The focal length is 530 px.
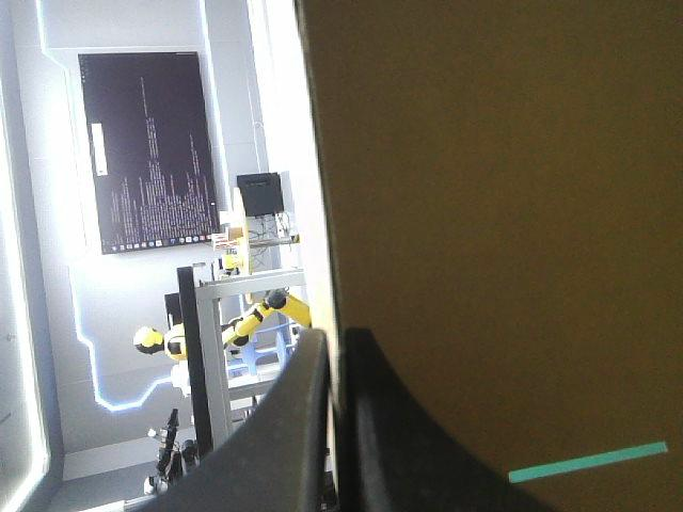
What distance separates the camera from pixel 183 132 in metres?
5.61

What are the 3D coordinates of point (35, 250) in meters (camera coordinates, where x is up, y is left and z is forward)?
(-0.201, 2.969, 5.247)

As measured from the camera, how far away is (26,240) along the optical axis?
5108mm

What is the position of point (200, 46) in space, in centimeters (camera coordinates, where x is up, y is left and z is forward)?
(195.1, 145.6, 563.3)

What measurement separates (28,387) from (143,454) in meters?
1.32

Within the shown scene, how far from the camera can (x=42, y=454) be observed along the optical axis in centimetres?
505.0

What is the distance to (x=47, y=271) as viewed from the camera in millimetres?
5302

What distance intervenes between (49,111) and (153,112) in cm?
96.2

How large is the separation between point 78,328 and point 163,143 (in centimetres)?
206.7

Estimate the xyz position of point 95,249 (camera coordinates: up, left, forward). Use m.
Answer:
(-0.197, 2.463, 5.413)

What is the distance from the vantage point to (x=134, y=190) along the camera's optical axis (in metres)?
5.49

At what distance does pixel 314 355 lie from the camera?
3.97 inches

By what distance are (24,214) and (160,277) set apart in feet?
4.56

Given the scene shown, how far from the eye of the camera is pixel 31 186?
5271 mm

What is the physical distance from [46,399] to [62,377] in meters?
0.25

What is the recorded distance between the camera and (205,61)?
5.65 meters

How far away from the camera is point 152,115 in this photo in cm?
553.0

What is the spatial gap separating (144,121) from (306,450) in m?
5.91
